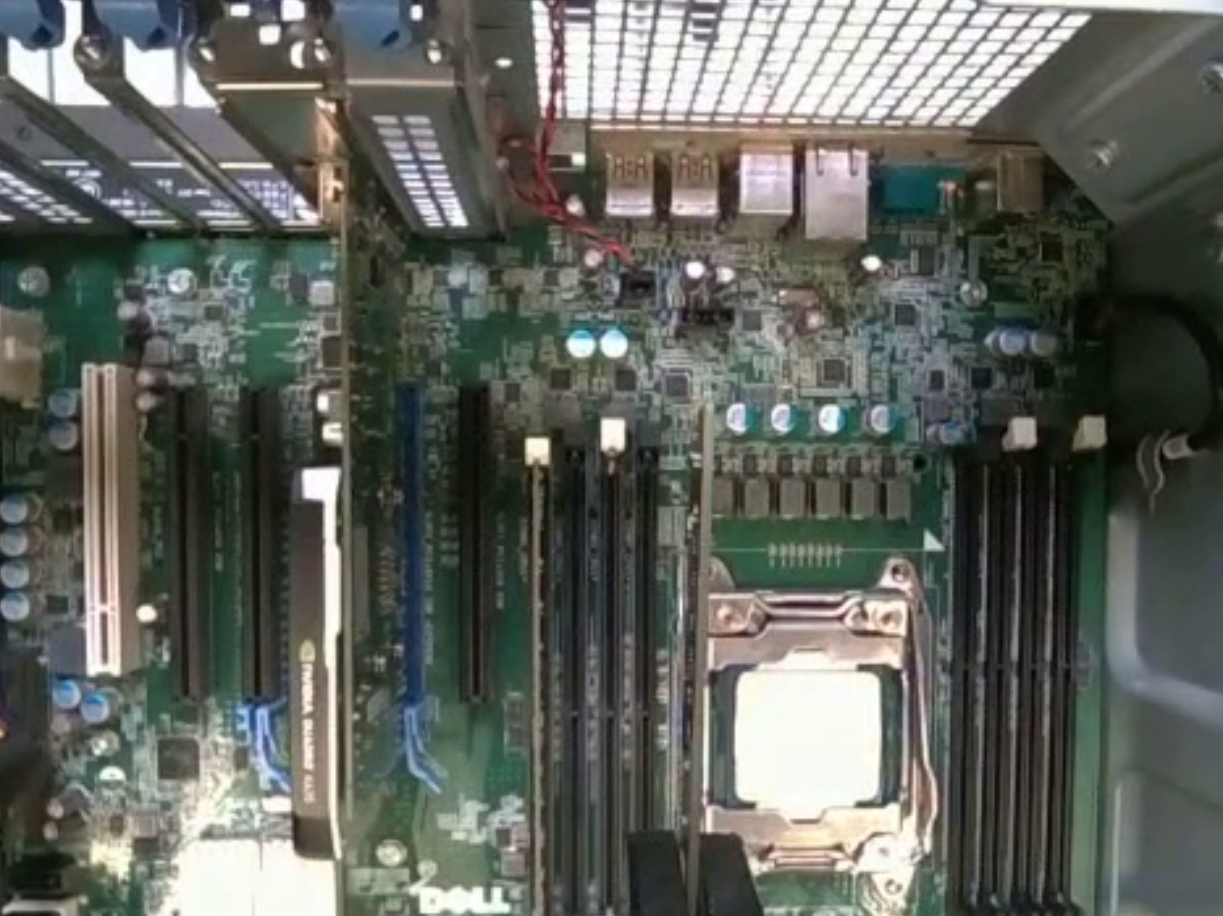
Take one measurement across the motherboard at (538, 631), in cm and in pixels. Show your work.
Physical size ≈ 31.1 cm
Edges: (34, 653), (1101, 607)
Size in pixels = √((1101 - 34)² + (653 - 607)²) = 1068 px
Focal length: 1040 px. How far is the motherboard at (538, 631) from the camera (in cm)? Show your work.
Distance = focal length × physical size / size in pixels = 1040 × 31.1 / 1068 = 30.3 cm
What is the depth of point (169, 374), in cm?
29.4
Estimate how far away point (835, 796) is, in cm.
30.0
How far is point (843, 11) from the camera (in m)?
0.198
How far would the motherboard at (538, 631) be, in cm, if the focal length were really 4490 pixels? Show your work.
Distance = focal length × physical size / size in pixels = 4490 × 31.1 / 1068 = 130.7 cm
